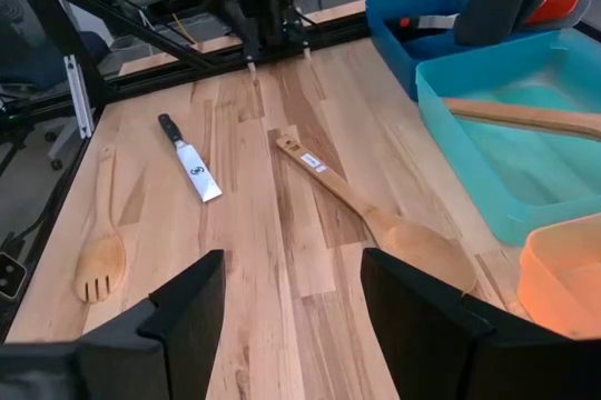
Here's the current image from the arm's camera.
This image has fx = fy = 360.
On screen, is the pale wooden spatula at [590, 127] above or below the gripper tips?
above
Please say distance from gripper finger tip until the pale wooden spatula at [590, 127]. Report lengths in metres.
approx. 0.37 meters
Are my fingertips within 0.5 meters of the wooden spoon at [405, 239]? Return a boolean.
true
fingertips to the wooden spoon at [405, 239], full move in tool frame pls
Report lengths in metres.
right 0.13 meters, then down 0.10 meters, then forward 0.22 meters
